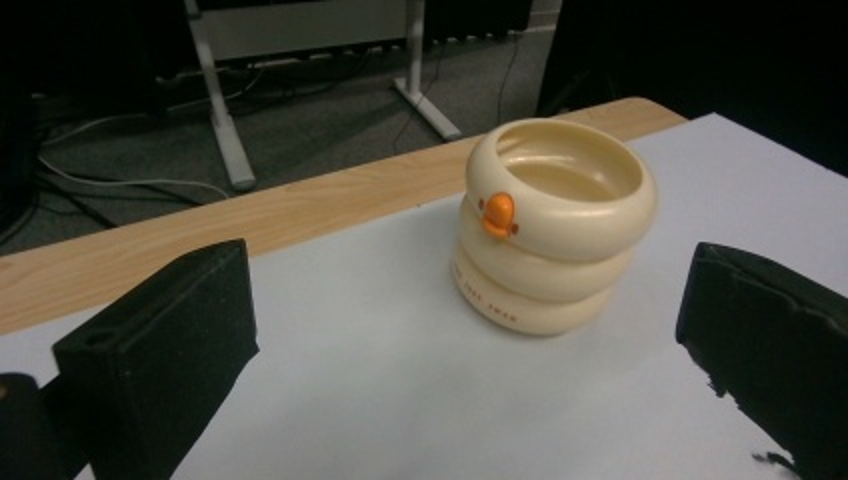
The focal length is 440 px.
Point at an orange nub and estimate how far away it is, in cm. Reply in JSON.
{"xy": [499, 213], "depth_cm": 21.1}
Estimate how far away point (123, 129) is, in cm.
156.5
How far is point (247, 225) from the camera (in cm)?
35.1
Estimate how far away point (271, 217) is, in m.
0.359
